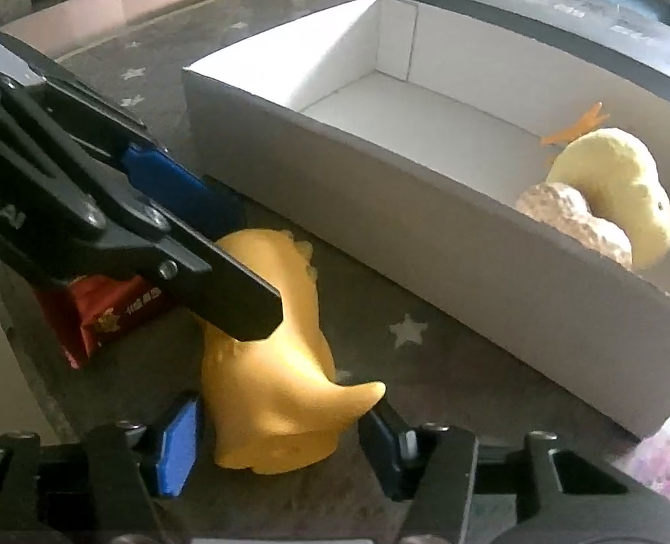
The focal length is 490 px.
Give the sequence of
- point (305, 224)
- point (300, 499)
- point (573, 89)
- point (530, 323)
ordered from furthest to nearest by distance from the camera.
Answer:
point (573, 89) → point (305, 224) → point (530, 323) → point (300, 499)

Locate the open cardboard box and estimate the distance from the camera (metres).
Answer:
(413,236), 0.200 metres

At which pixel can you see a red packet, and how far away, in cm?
(100, 315), 18.4 cm

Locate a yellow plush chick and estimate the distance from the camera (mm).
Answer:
(613, 182), 213 mm

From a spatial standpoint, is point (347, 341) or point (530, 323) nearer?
point (530, 323)

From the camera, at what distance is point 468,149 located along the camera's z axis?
0.304m

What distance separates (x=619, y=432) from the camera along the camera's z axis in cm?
17.7

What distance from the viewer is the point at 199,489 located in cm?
16.0

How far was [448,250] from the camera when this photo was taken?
0.191 meters

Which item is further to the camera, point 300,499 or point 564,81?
point 564,81

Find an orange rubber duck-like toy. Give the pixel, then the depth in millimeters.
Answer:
(273, 382), 123 millimeters

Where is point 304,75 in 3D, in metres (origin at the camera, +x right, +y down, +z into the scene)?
(-0.019, -0.134, 0.318)

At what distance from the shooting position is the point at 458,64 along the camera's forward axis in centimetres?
32.5

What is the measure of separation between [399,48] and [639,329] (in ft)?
0.918

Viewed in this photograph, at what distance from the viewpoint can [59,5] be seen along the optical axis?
114.41 inches

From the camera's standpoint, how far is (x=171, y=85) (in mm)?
374

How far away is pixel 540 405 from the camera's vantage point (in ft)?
0.614

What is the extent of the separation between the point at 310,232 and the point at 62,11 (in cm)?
378.9

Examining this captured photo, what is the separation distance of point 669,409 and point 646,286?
0.058m

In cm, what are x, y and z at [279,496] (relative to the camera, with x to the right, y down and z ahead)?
(-1.8, 7.9, 16.1)

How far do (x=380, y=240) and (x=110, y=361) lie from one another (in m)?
0.129
